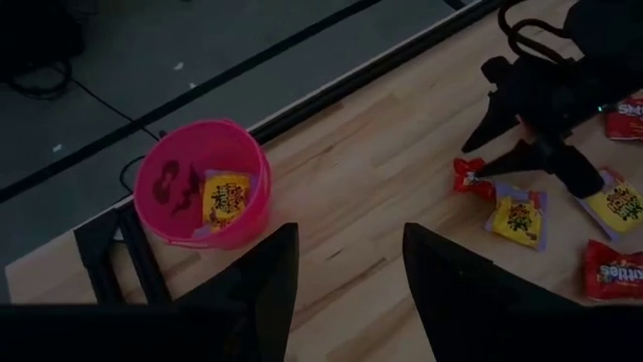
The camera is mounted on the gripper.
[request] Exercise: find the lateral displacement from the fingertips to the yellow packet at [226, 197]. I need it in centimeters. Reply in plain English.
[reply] Seen from the wrist camera, the yellow packet at [226, 197] is offset from the fingertips by 13.8 centimeters left.
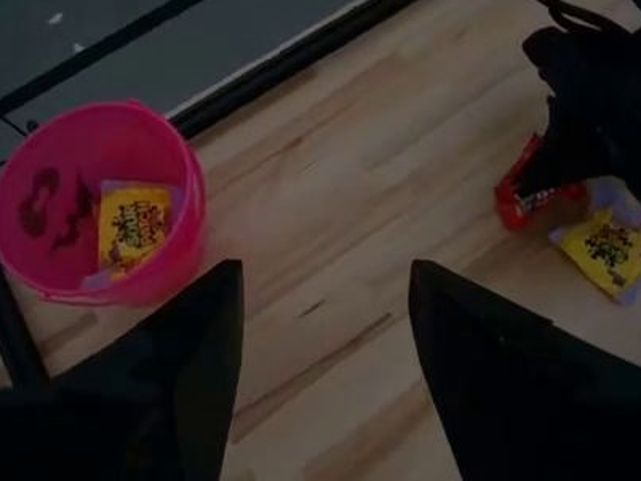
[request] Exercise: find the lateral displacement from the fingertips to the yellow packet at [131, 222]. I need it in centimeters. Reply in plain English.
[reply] Seen from the wrist camera, the yellow packet at [131, 222] is offset from the fingertips by 13.6 centimeters left.
